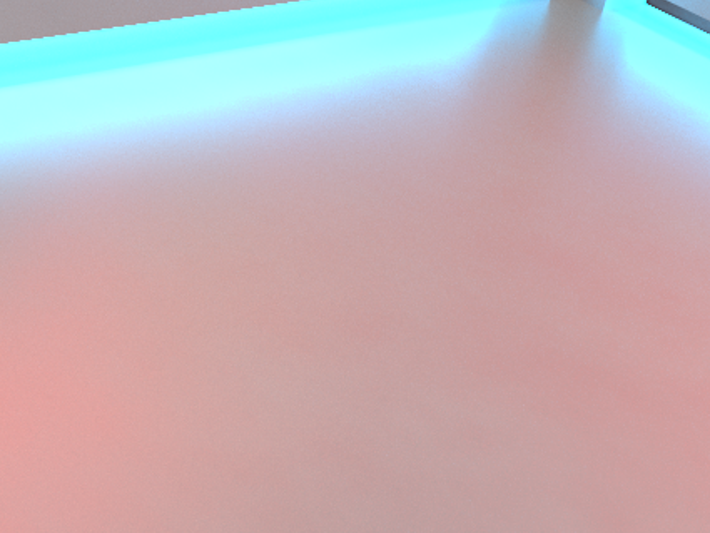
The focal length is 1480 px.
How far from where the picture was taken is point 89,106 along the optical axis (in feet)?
9.15

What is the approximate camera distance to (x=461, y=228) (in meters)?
2.68

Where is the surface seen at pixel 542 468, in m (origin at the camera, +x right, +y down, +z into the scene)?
(0.26, 0.29, 2.10)

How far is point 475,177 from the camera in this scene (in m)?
2.87

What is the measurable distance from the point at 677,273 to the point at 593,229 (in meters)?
0.18

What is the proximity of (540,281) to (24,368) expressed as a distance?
949 millimetres

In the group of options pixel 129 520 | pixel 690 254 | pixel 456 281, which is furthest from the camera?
pixel 690 254

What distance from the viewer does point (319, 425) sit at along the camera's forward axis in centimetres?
208

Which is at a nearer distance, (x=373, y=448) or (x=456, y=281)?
(x=373, y=448)

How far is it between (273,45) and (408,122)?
0.40 metres

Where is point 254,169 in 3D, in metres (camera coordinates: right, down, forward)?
(-0.18, -0.18, 2.71)

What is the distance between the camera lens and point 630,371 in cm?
238

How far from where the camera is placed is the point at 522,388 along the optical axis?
227 cm

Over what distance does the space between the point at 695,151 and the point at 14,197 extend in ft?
4.98

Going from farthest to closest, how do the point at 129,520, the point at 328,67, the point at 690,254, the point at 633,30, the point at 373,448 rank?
1. the point at 633,30
2. the point at 328,67
3. the point at 690,254
4. the point at 373,448
5. the point at 129,520

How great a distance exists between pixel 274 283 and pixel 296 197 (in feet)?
1.00

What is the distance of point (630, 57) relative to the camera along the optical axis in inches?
143

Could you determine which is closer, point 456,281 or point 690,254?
point 456,281

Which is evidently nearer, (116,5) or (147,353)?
(147,353)

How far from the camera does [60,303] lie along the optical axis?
7.22 ft

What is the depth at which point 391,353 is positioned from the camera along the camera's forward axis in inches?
89.6

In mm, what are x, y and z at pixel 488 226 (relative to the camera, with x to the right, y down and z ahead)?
(242, -73, 2709)

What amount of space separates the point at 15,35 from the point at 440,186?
84cm
